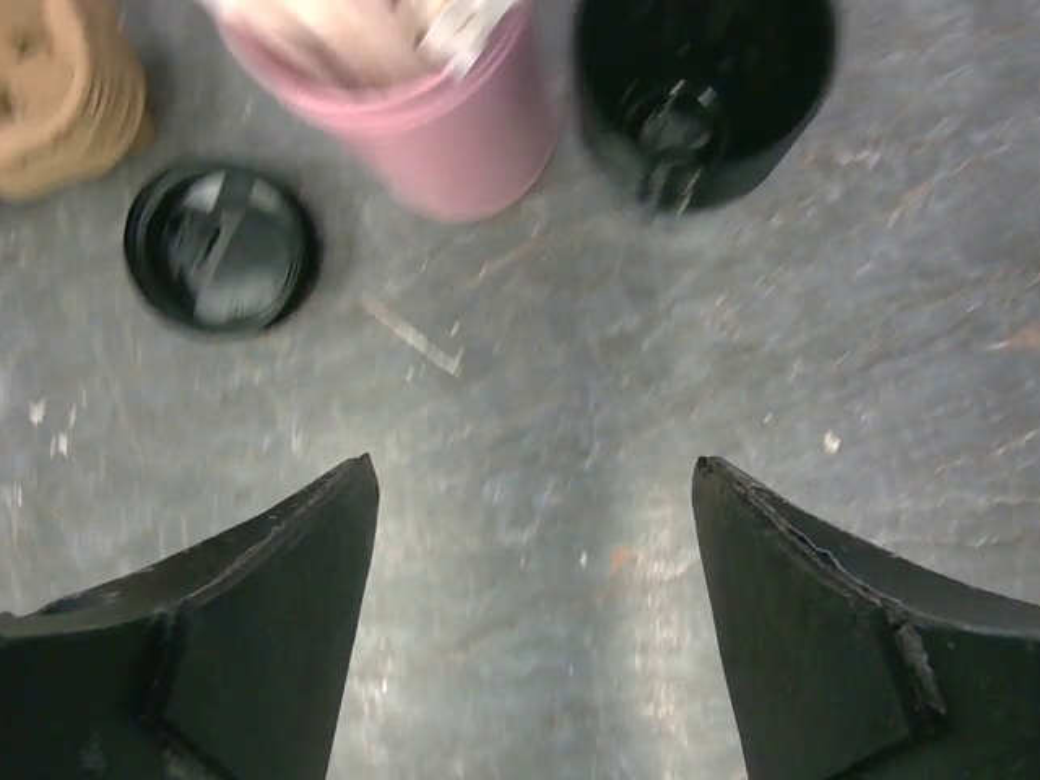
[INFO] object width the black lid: 0.099 m
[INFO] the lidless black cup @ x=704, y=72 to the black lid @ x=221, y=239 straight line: 0.253 m
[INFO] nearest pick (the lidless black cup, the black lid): the lidless black cup
